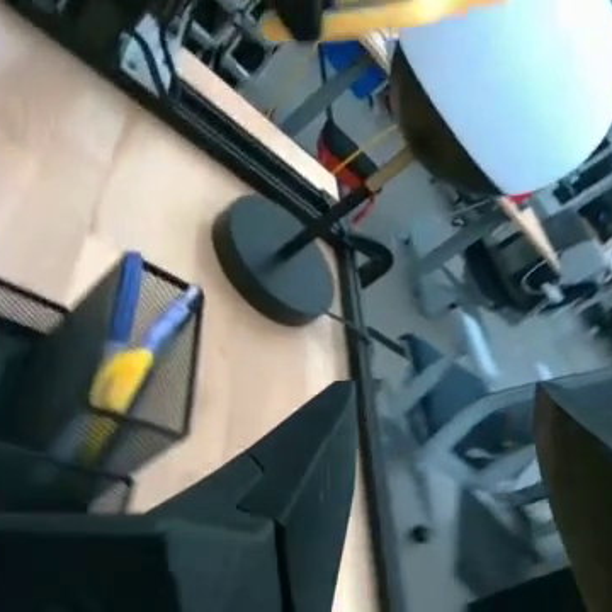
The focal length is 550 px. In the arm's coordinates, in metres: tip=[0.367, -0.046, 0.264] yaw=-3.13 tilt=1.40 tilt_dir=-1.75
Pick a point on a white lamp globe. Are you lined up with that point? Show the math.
White lamp globe: at (515, 67)
Where the gripper would land, going straight down: left of the image
Offset right in the image ≈ 0.064 m
Offset up in the image ≈ 0.363 m
Image right, in the arm's axes = (cos(yaw), sin(yaw)) = (cos(-3.13), sin(-3.13)) = (-1.000, -0.012)
Image up, in the arm's axes = (-sin(yaw), cos(yaw)) = (0.012, -1.000)
Move = offset right × image right + offset up × image up = 0.064 × (-1.000, -0.012) + 0.363 × (0.012, -1.000) = (-0.060, -0.364) m
Goal = tip + move = (0.367, -0.046) + (-0.060, -0.364) = (0.307, -0.410) m
Distance to move = √((-0.060)² + (-0.364)²) = 0.369 m
Lined up (within 0.02 m)? 0.369 ≥ 0.02, so no
